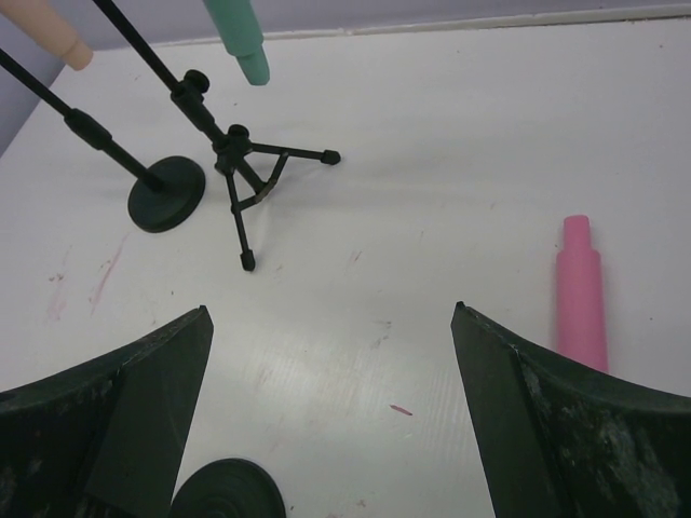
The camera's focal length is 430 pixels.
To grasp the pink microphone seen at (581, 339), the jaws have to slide right.
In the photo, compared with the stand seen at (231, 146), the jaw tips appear lower.
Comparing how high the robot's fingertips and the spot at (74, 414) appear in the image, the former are higher.
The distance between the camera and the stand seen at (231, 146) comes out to 0.405 m.
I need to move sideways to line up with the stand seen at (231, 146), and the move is 0.104 m to the left.
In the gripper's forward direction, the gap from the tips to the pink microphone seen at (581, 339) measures 0.070 m.
